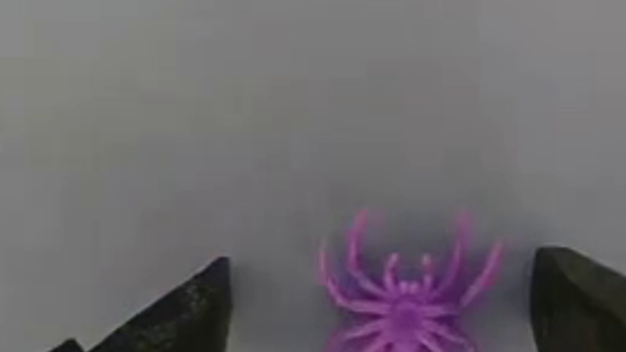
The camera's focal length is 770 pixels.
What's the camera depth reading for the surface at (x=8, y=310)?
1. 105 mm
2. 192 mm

1. 105 mm

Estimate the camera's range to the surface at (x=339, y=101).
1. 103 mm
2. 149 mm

1. 103 mm

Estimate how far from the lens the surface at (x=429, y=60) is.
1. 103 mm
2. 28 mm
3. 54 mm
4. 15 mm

1. 103 mm

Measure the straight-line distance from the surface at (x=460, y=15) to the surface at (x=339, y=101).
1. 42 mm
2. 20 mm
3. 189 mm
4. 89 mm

2. 20 mm

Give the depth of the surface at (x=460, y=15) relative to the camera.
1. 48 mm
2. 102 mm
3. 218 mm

2. 102 mm

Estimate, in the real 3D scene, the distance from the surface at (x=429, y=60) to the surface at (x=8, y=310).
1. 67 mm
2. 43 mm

1. 67 mm

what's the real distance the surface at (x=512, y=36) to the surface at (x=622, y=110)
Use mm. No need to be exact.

18 mm

